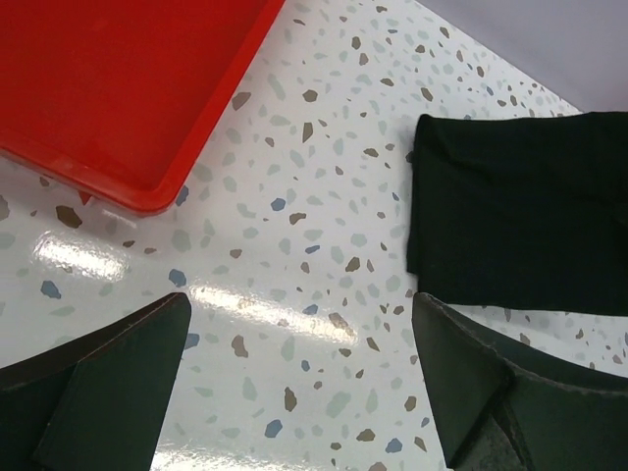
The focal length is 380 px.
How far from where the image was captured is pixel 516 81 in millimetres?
592

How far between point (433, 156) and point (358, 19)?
200mm

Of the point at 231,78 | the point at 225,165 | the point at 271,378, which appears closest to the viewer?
the point at 231,78

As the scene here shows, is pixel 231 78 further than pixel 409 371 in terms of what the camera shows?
No

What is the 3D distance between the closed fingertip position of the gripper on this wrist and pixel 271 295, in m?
0.196

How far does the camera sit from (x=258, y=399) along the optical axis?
0.312 metres

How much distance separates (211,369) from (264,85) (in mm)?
277

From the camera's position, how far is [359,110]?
1.440ft

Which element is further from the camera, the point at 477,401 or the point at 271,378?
the point at 271,378

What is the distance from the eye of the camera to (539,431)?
6.5 centimetres

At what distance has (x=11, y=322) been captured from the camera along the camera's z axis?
0.257m

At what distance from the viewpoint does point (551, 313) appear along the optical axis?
49.3cm

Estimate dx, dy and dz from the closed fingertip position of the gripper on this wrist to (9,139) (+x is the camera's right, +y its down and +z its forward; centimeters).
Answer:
(-16.9, -8.1, 6.8)

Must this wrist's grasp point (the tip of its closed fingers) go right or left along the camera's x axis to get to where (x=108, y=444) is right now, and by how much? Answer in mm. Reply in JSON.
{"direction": "left", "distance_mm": 42}

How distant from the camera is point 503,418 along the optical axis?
78mm

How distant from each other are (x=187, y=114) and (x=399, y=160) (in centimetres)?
23.6

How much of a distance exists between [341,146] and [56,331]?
0.999 ft

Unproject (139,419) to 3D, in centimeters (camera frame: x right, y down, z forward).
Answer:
(-5.1, 5.1, 10.6)

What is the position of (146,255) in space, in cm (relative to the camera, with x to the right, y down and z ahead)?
(-13.9, 1.4, 30.4)

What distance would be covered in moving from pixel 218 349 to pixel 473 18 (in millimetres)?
585

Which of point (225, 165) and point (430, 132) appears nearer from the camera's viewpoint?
point (225, 165)

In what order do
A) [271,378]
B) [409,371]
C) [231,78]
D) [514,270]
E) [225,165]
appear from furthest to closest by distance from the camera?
1. [514,270]
2. [409,371]
3. [225,165]
4. [271,378]
5. [231,78]

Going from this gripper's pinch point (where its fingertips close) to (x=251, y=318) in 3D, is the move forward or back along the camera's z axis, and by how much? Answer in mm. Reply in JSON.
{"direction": "forward", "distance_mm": 179}

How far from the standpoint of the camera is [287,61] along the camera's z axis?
1.354 ft

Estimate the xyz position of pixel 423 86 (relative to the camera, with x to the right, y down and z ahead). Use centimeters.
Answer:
(13.4, -19.8, 49.5)

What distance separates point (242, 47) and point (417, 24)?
1.060 feet

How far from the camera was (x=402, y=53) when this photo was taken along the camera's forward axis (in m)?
0.495
